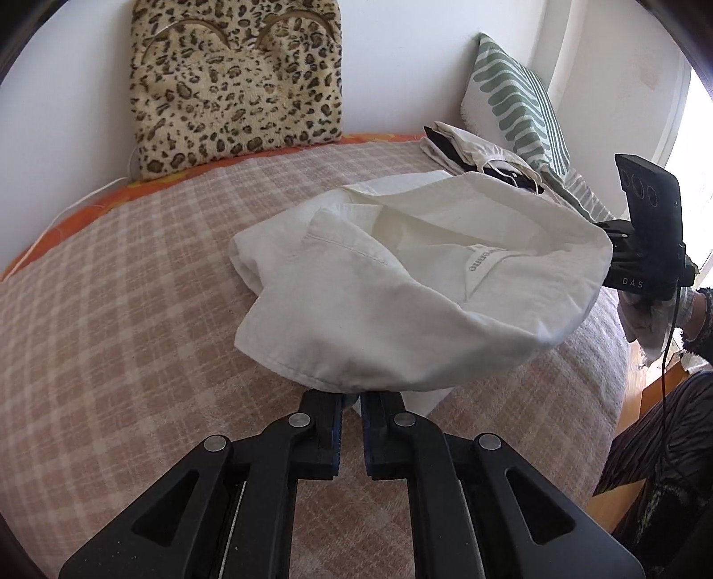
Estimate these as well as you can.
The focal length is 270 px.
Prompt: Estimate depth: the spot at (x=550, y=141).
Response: roughly 0.717 metres

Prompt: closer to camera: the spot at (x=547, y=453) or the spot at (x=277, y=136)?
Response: the spot at (x=547, y=453)

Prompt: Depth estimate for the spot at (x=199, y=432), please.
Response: roughly 0.124 metres

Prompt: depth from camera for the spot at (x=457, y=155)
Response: roughly 0.422 metres

